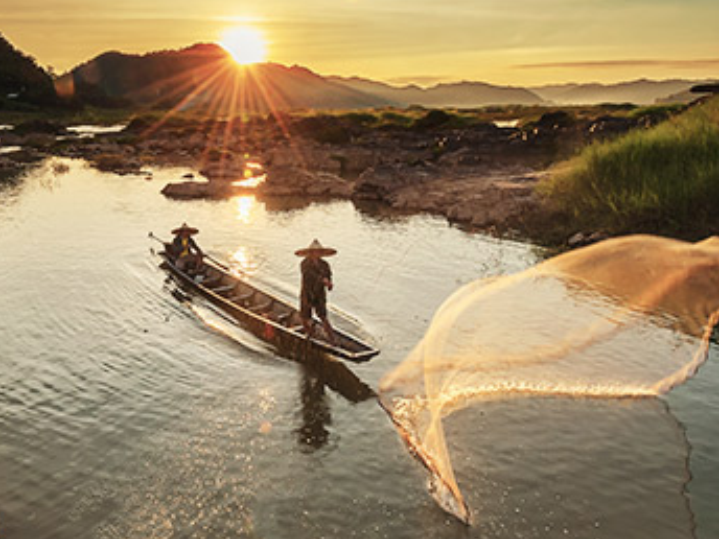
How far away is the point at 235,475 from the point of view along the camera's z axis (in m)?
11.8

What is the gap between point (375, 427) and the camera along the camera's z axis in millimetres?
13938

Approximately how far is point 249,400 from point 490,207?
2423 centimetres

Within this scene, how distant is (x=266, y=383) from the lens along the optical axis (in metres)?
15.9

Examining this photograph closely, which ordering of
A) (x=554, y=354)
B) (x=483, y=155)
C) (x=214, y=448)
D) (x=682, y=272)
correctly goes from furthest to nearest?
(x=483, y=155), (x=682, y=272), (x=554, y=354), (x=214, y=448)

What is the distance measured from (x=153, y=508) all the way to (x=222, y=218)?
92.8 feet

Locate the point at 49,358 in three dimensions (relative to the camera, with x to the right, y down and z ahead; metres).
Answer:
(-8.29, 2.37, 16.62)

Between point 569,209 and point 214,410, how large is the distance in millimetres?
23476

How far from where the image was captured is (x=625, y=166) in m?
31.4

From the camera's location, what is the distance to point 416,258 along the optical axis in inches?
1113

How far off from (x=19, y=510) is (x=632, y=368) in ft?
44.9

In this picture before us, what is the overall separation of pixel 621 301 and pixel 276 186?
31381 millimetres

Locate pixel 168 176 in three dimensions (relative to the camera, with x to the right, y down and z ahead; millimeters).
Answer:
(-17224, -8369, 56354)

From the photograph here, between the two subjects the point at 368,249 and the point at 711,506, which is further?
the point at 368,249

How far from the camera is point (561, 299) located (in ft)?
69.4

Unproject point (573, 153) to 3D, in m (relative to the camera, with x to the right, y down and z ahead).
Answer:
(14.81, -8.17, 46.50)

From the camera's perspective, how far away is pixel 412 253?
95.2 ft

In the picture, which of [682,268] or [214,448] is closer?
[214,448]

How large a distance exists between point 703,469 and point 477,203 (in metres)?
25.6

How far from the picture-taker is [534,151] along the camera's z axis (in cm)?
5228

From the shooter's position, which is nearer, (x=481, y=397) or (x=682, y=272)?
(x=481, y=397)

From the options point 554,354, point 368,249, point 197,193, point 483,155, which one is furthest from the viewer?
point 483,155

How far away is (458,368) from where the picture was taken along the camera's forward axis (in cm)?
1625
